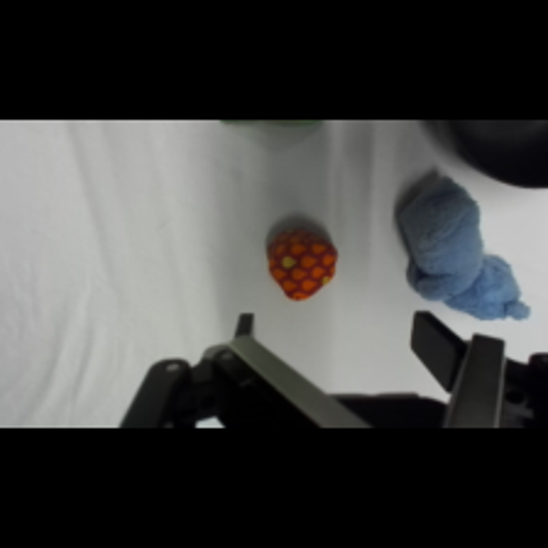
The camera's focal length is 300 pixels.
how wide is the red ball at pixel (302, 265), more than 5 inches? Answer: Nope.
